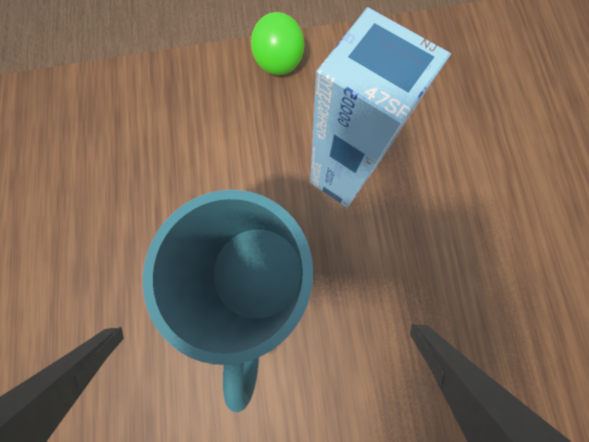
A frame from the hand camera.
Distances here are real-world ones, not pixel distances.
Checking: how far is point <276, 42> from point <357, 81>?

145 millimetres

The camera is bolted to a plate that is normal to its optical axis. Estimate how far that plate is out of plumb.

79°

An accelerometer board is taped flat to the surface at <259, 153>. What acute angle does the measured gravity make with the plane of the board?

90°

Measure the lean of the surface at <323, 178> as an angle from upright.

0°

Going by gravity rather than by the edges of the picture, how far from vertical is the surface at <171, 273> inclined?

0°

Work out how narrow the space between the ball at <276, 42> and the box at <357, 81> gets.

76 millimetres

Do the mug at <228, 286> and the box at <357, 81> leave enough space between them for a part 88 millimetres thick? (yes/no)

No

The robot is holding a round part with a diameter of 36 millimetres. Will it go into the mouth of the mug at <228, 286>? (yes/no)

Yes

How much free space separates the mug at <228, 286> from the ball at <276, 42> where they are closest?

125 millimetres

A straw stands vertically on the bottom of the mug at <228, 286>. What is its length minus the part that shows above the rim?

84 millimetres

